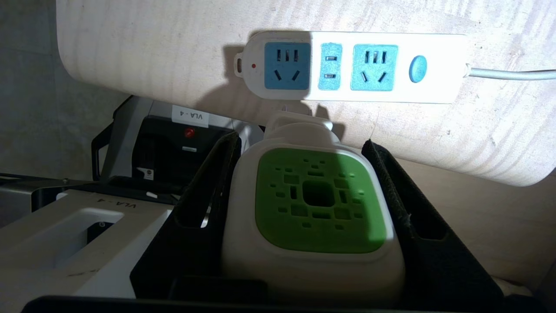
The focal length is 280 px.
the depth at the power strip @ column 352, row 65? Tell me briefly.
About 205 mm from the camera.

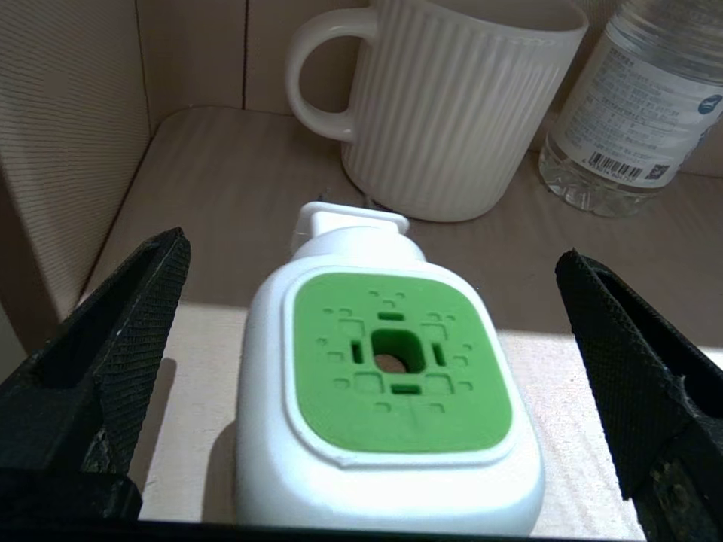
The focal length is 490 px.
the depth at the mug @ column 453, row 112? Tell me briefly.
About 199 mm from the camera.

